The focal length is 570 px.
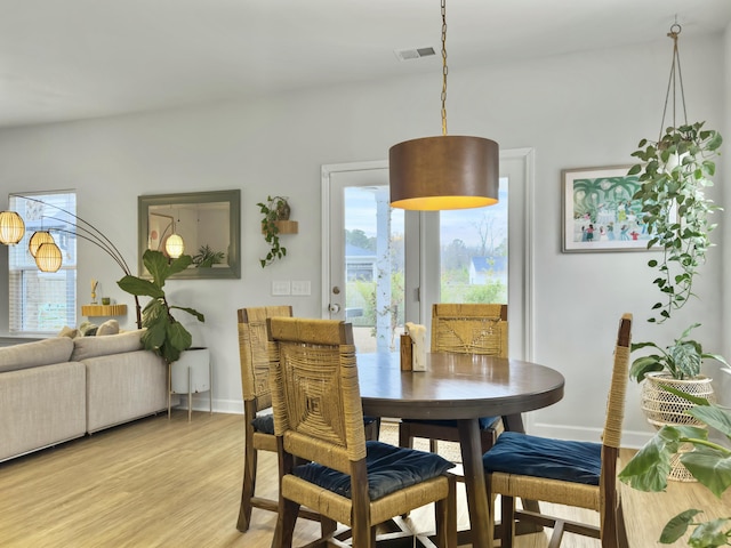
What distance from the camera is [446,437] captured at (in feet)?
8.38

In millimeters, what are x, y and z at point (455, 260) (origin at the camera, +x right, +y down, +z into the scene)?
(678, -99, 4320)

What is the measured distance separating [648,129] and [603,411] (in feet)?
6.46

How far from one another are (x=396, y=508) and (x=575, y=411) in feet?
8.73

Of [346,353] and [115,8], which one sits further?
[115,8]

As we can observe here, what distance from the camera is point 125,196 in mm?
5453

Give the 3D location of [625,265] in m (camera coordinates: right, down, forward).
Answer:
(1.79, -0.06, 3.93)

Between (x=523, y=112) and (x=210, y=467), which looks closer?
(x=210, y=467)

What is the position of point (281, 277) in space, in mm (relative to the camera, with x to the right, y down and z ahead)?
(-714, 34, 4859)

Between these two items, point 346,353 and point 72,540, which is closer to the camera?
point 346,353

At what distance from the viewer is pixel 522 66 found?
418cm

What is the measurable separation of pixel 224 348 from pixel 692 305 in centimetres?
366

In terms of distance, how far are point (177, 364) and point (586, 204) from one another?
3.44 metres

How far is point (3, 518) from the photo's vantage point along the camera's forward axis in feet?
9.06

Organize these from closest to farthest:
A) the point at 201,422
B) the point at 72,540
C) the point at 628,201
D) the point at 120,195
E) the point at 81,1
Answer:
1. the point at 72,540
2. the point at 81,1
3. the point at 628,201
4. the point at 201,422
5. the point at 120,195

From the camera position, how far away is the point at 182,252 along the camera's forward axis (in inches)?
203

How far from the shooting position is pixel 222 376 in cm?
503

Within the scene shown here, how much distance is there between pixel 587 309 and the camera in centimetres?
400

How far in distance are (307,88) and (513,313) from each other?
2.48m

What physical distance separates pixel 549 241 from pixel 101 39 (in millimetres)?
3362

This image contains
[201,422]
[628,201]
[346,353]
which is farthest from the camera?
[201,422]

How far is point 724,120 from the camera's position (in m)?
3.72

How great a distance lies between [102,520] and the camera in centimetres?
275
